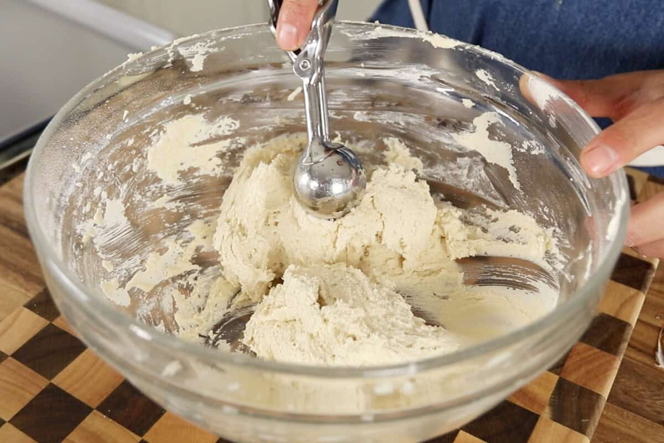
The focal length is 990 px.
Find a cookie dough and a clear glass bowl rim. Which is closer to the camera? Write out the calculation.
Cookie dough: pixel (365, 266), depth: about 57.7 cm
Clear glass bowl rim: pixel (302, 369), depth: about 40.8 cm
Depths: 40.8 < 57.7
Closer: clear glass bowl rim
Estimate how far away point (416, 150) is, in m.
0.610
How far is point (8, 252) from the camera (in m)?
0.591
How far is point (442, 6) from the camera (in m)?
0.725
